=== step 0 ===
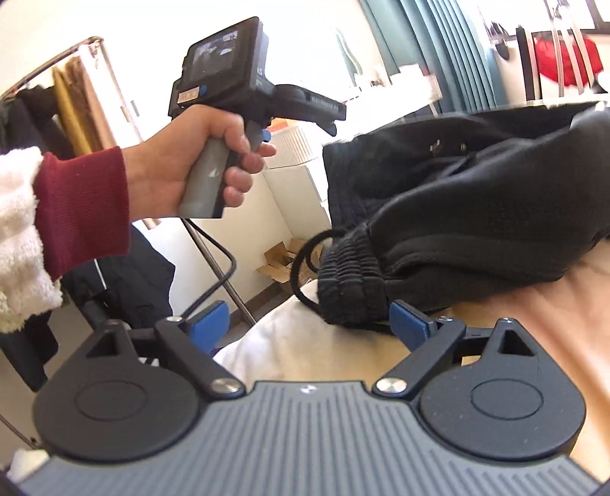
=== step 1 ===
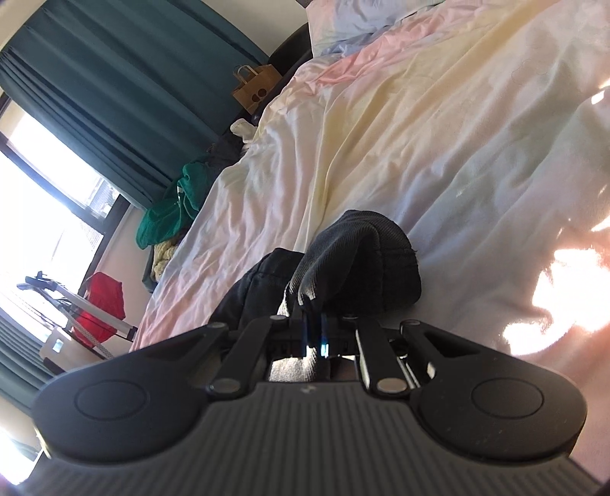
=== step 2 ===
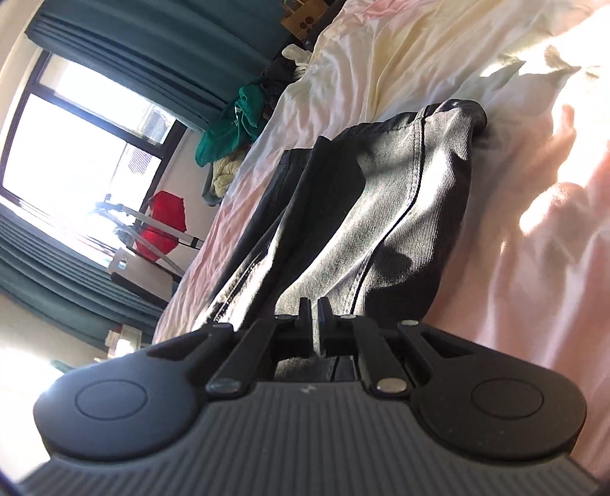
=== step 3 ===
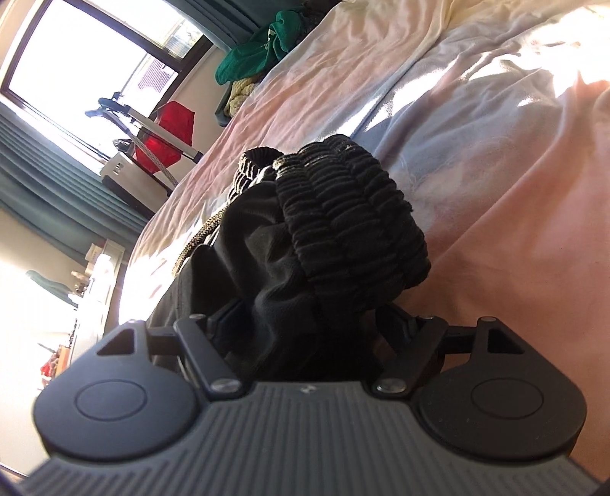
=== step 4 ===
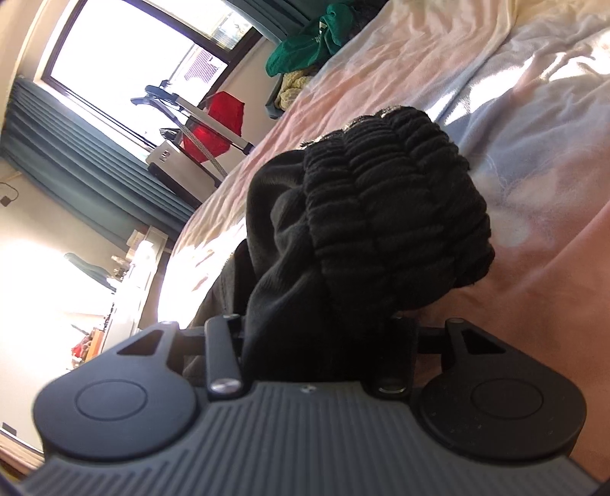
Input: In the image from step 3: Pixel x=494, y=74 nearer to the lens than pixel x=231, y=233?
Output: No.
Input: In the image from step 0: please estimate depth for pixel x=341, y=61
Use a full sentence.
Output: The distance between the camera and pixel x=341, y=61 comes out to 155.0 centimeters.
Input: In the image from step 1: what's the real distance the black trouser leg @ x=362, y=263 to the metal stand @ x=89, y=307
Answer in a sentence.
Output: Measured in 3D, the distance from the black trouser leg @ x=362, y=263 to the metal stand @ x=89, y=307 is 126.9 centimeters.
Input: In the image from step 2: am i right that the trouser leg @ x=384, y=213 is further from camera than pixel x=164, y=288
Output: No.
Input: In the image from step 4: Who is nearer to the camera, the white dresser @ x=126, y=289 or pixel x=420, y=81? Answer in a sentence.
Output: Of the two, the white dresser @ x=126, y=289 and pixel x=420, y=81, the one nearest the camera is pixel x=420, y=81.
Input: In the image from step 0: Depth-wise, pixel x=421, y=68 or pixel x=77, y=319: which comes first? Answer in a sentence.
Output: Of pixel x=421, y=68 and pixel x=77, y=319, the one in front from the camera's view is pixel x=77, y=319.
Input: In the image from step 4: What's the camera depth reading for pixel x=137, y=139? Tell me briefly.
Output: The distance between the lens and pixel x=137, y=139 is 169.0 centimeters.
